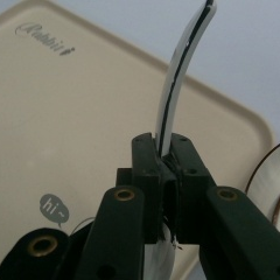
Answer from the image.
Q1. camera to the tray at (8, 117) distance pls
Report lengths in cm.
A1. 26.9 cm.

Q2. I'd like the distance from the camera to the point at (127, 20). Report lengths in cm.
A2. 33.2 cm.

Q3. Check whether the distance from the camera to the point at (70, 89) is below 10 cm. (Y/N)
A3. N.

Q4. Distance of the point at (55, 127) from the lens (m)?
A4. 0.257 m.

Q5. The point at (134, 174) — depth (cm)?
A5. 7.9 cm.

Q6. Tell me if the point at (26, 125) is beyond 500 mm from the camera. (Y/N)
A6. N.

